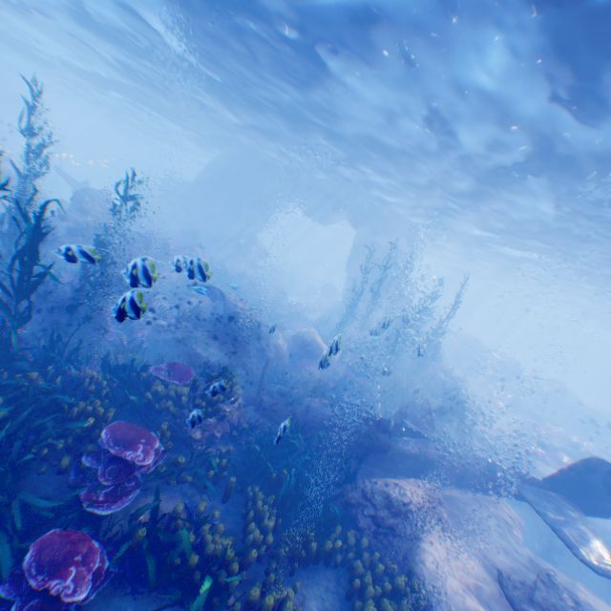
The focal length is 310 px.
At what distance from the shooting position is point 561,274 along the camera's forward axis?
27.9 m

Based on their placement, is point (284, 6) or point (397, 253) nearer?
point (284, 6)

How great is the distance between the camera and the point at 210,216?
3303 cm

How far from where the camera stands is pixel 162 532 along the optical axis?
4.96 meters

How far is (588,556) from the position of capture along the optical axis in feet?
22.2

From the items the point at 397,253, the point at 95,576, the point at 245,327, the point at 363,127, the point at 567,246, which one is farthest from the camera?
the point at 397,253

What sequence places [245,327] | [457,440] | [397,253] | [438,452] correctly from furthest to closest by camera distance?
[397,253] > [457,440] > [245,327] > [438,452]

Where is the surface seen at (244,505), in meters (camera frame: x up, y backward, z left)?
(-4.47, -6.82, 1.35)

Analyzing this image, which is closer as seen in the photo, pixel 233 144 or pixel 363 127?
pixel 363 127

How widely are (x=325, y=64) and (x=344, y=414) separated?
43.2 feet

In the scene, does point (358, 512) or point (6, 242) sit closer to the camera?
point (358, 512)

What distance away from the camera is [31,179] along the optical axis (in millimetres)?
10367

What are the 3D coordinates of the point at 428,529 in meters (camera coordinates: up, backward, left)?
(-5.41, -7.38, -2.96)

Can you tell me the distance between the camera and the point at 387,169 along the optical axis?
20.1 meters

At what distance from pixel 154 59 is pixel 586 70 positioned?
2085 centimetres

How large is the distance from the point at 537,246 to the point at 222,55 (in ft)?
79.6

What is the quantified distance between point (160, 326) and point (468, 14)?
1516cm

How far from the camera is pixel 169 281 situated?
18641mm

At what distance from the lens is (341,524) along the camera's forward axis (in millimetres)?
6789

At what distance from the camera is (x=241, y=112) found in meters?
20.6

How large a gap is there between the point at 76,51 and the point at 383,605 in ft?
111

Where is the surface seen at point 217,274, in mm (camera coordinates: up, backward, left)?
(2306, -22703, 6563)

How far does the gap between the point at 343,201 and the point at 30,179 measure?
23.6m
